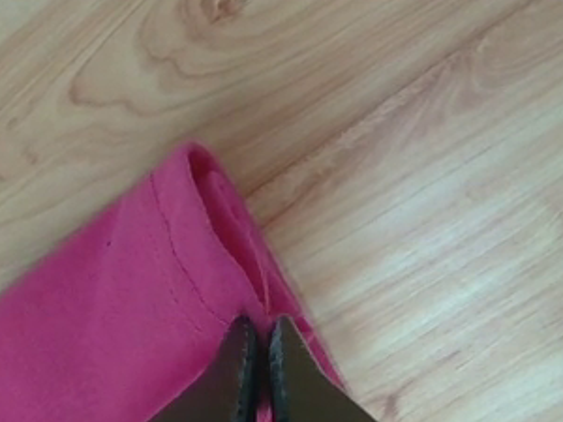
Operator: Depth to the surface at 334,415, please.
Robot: The camera is 9.2 centimetres from the surface at 334,415.
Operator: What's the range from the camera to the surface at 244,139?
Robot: The camera is 20.1 centimetres from the surface at 244,139.
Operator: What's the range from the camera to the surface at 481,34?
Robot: Roughly 19.4 centimetres.
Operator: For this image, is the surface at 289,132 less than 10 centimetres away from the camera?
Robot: Nope
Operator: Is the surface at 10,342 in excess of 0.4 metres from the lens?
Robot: Nope
